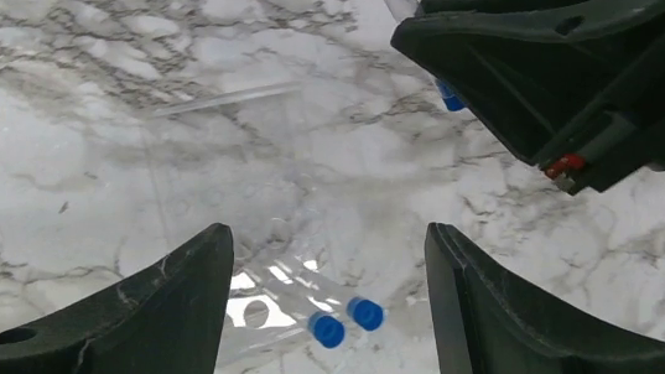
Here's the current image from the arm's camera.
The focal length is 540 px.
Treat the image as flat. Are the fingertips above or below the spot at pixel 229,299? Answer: above
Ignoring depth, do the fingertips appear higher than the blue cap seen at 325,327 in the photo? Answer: yes
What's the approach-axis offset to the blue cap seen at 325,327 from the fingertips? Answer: 17 mm
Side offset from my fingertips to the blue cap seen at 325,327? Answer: 7 mm to the left
